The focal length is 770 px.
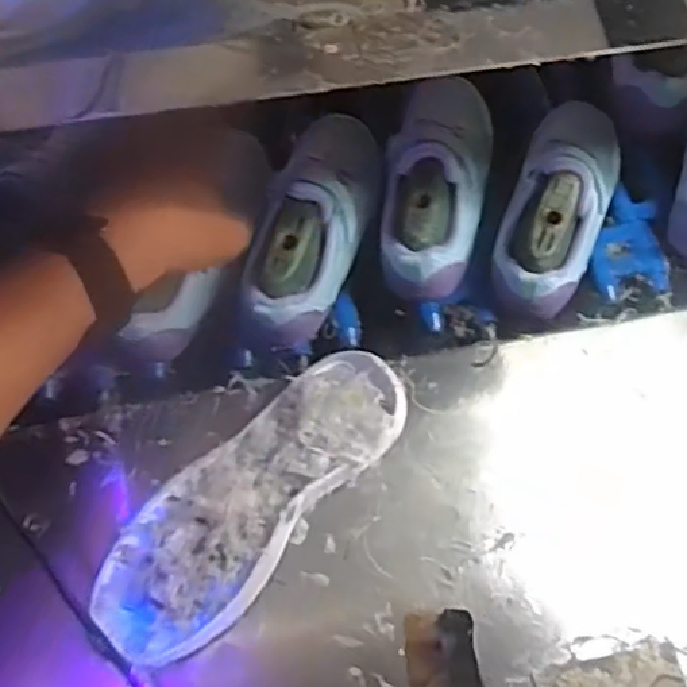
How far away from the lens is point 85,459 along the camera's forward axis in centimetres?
49.0

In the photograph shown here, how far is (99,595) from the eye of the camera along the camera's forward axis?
0.44 metres

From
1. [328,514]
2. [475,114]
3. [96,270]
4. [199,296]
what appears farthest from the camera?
[475,114]

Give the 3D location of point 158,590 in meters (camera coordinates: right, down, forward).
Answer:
(-0.099, 0.131, 0.428)

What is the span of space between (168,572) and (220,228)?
19.1 centimetres

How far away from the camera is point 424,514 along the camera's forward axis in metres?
0.49

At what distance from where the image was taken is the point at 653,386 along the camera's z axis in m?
0.53

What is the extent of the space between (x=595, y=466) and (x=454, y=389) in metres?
0.10

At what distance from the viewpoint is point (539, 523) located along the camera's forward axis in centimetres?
48.9

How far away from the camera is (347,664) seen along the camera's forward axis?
456 millimetres

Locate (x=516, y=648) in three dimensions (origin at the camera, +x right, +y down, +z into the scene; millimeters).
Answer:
(99, 173, 462)

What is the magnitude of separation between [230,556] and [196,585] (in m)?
0.03

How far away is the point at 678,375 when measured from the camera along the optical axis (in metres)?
0.53

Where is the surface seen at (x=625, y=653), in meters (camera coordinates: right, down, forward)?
(0.161, 0.175, 0.461)

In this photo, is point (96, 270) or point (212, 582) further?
point (212, 582)

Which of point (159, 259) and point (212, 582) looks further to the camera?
point (212, 582)

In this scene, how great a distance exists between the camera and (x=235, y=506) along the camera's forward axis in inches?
17.64

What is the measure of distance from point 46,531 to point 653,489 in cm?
37.8

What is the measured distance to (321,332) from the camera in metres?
0.56

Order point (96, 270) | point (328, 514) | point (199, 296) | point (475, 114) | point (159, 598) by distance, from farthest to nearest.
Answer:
point (475, 114) > point (199, 296) > point (328, 514) > point (159, 598) > point (96, 270)

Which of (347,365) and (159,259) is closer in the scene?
(159,259)

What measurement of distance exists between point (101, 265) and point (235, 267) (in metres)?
0.17

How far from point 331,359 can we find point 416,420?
68 mm
